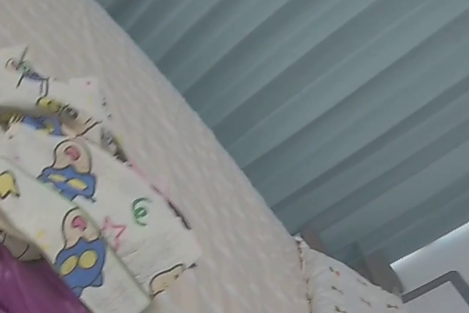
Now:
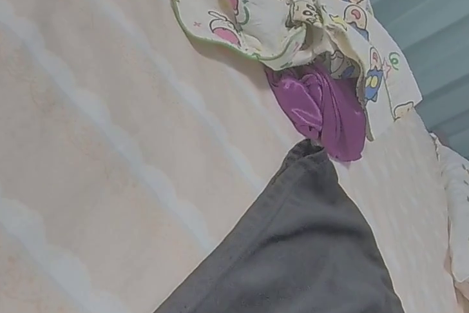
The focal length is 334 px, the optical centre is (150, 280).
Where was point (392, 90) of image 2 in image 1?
[135, 260]
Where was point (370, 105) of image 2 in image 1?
[91, 293]
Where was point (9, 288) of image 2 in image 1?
out of view
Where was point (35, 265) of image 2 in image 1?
out of view
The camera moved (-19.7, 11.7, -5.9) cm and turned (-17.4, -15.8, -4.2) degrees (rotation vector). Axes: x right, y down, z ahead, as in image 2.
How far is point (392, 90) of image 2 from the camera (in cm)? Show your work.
In image 1: (135, 260)
Lens distortion: too large to triangulate
Estimated depth ≈ 27.2 cm
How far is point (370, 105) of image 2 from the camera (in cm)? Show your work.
In image 1: (91, 293)
Lens distortion: too large to triangulate
Estimated depth ≈ 27.3 cm
